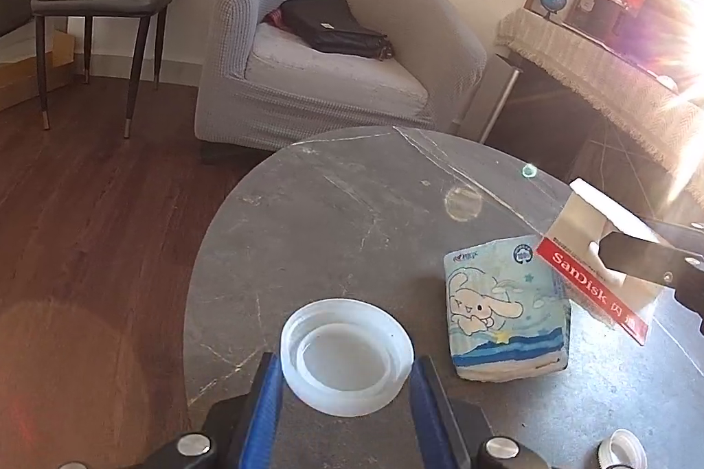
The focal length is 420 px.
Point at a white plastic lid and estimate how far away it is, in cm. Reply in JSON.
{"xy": [347, 357], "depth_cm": 12.6}
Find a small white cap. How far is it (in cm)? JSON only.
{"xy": [621, 447], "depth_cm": 17.0}
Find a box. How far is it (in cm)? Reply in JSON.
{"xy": [3, 88], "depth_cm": 101.8}
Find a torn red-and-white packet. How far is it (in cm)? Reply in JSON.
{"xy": [617, 298], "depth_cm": 17.8}
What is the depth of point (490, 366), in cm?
17.8
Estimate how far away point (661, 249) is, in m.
0.15
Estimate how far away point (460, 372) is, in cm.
18.3
